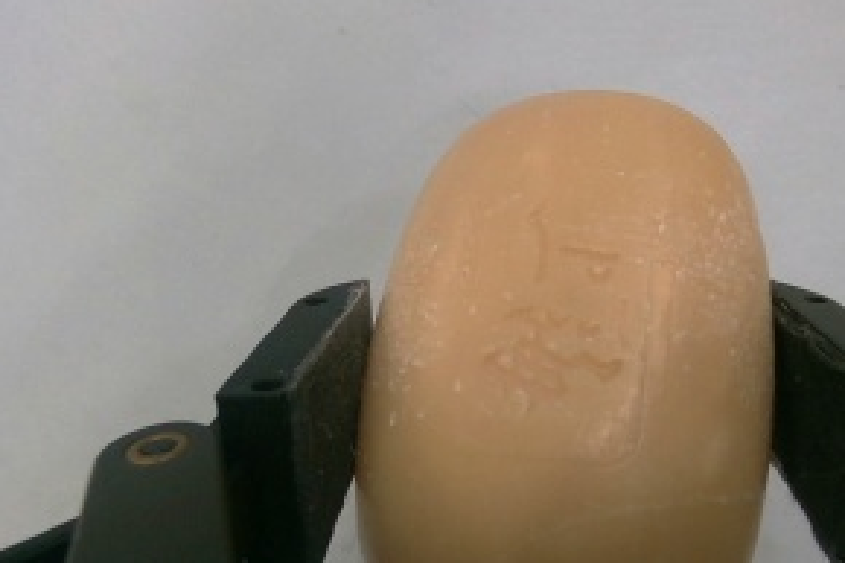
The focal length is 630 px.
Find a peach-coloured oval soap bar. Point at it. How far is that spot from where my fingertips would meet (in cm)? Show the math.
Where the fingertips would meet: pixel (546, 314), depth ≈ 10.8 cm
Peach-coloured oval soap bar: pixel (566, 421), depth ≈ 7.6 cm
Ahead = object depth - fingertip depth = 7.6 - 10.8 = -3.2 cm
Right of the fingertips ≈ 0.1 cm
Down from the fingertips ≈ 1.4 cm
Total distance = sqrt(ahead^2 + right^2 + down^2) = sqrt((-3.2)^2 + 0.1^2 + 1.4^2) = 3.5 cm
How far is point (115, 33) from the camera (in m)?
0.160
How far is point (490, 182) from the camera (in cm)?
9.2
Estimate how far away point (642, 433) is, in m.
0.076
